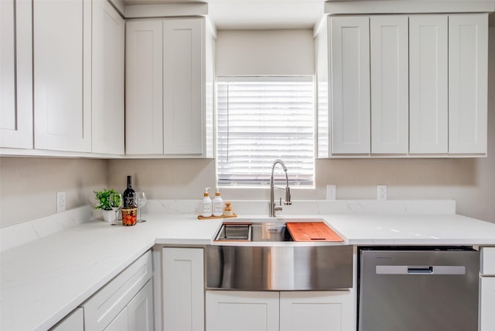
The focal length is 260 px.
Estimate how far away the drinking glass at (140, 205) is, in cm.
189.2
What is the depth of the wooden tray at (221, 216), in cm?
195.9
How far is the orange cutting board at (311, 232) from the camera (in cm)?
167.2
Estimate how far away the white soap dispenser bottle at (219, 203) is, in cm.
198.1
